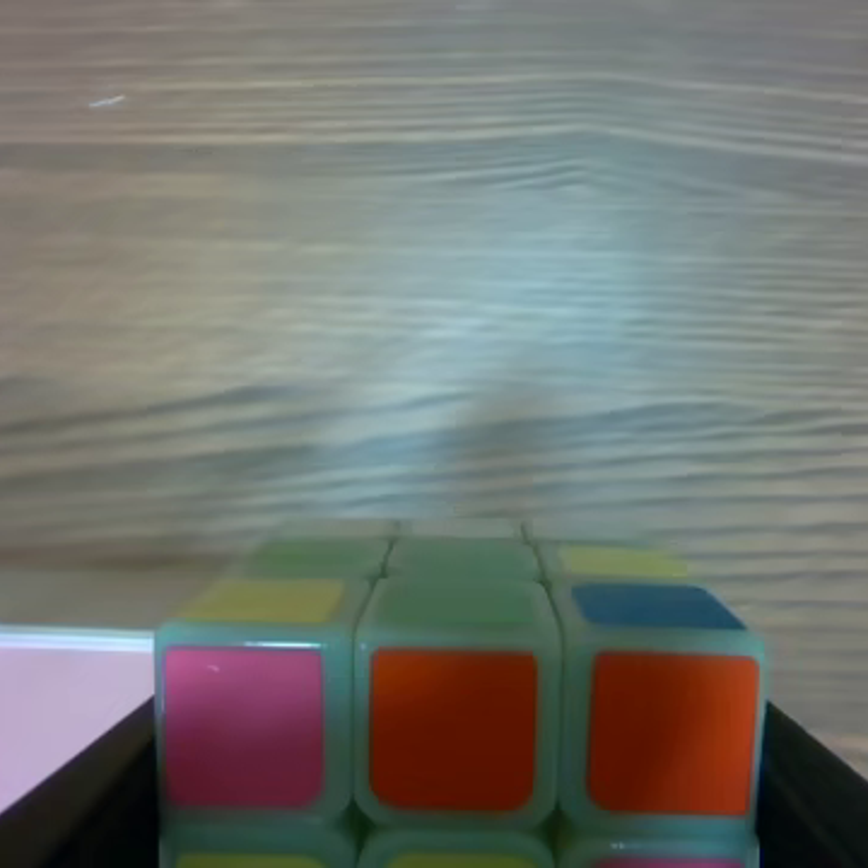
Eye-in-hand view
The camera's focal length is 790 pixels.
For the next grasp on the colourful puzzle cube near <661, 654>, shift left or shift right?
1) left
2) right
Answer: 2
